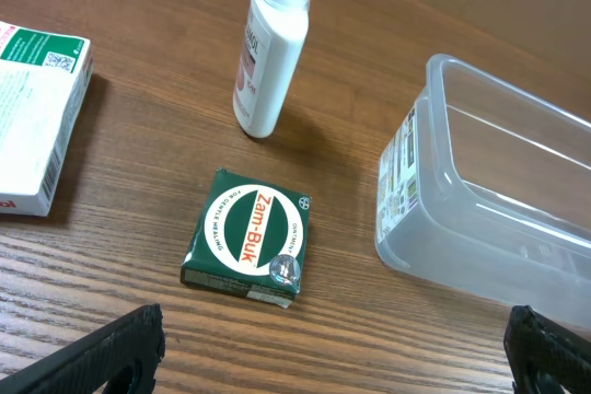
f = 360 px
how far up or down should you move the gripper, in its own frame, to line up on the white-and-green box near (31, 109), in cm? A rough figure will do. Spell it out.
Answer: up three centimetres
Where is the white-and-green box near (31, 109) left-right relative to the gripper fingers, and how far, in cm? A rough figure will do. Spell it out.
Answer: left sixteen centimetres
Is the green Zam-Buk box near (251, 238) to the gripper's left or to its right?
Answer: left
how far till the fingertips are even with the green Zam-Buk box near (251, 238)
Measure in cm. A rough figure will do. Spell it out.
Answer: nine centimetres
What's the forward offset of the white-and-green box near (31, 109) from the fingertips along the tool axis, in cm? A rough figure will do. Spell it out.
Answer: twelve centimetres
